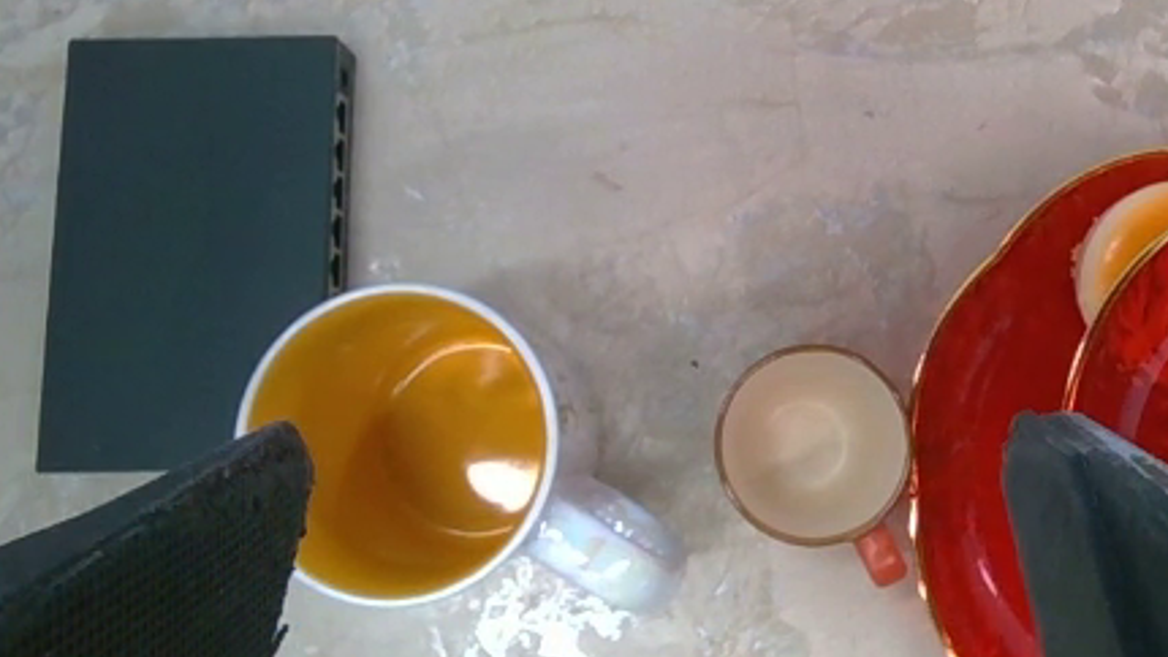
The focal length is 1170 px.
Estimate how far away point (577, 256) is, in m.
0.445
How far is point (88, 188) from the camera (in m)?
0.421
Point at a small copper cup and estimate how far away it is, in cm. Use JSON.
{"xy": [810, 435], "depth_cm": 38.6}
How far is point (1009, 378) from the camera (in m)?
0.410
